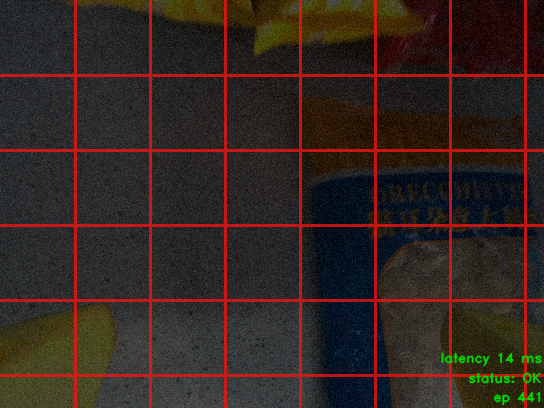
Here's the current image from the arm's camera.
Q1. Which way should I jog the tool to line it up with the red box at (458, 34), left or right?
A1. right

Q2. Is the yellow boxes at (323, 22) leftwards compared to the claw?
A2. no

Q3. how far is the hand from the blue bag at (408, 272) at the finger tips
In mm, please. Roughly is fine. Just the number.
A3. 136

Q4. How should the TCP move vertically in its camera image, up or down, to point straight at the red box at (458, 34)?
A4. up

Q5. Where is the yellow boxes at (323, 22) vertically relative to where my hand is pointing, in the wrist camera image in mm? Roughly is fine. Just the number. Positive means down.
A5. -79

